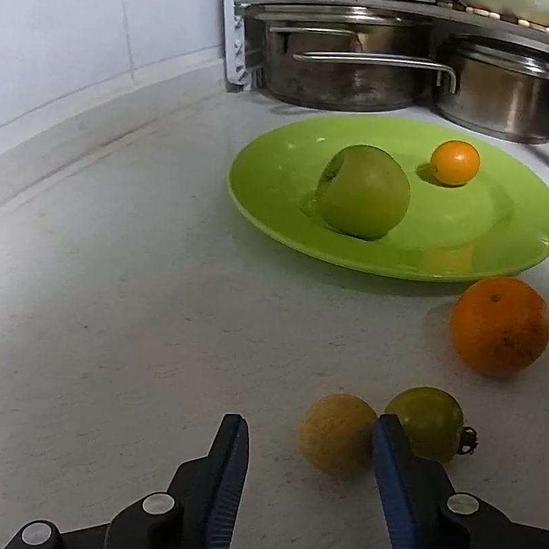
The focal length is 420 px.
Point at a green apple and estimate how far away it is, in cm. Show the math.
Location: (361, 196)
Endpoints: (322, 171), (405, 212)
Apparent size = √((405 − 322)² + (212 − 171)²) = 93 px
Real size ≈ 4.8 cm
Distance = focal length × real size / apparent size = 420 × 4.8 / 93 = 21.7 cm
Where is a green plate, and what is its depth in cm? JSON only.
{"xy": [498, 224], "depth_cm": 23.9}
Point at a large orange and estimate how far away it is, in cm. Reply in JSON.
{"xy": [502, 319], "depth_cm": 14.6}
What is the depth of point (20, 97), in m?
0.263
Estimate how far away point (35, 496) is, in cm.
12.3
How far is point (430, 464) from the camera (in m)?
0.091
